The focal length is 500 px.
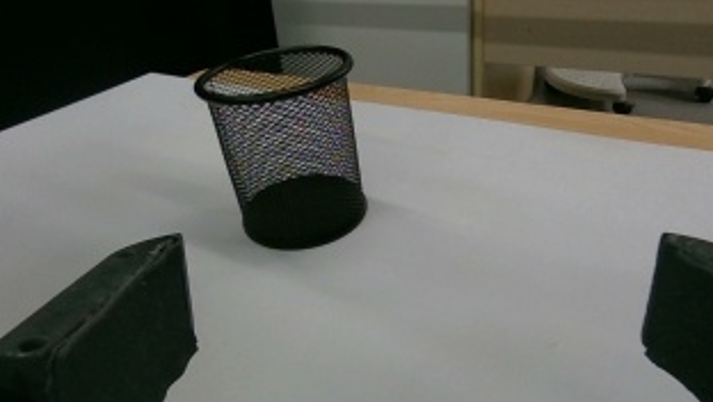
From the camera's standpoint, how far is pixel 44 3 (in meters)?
1.097

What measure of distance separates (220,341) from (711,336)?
0.217m

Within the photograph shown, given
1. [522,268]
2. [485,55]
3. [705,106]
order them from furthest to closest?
[705,106] > [485,55] > [522,268]

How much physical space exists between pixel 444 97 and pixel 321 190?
0.941ft

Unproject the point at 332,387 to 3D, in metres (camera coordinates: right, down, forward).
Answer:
(-0.010, 0.082, 0.215)

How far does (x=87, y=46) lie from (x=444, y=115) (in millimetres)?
1057

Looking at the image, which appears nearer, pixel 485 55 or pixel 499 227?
pixel 499 227

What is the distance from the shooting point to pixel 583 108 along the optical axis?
74.60 inches

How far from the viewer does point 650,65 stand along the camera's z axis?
1.275 meters

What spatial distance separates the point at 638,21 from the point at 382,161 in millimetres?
1169

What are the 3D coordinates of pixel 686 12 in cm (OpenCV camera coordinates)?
(78.8, -45.0, 116.8)

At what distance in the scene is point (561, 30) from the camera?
1353mm

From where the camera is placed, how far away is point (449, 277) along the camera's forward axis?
0.266m

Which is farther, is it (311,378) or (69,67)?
(69,67)

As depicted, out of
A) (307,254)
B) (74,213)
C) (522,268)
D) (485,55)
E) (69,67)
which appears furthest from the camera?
(485,55)

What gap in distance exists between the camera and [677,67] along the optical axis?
124.2cm

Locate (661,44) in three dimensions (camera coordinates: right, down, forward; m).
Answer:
(0.770, -0.395, 1.235)

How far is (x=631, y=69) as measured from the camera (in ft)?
4.280

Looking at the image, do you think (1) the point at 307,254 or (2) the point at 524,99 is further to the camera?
(2) the point at 524,99

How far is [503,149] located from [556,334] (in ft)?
0.633

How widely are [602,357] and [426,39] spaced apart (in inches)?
57.20

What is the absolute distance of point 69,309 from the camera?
0.067 meters

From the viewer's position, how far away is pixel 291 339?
9.55 inches
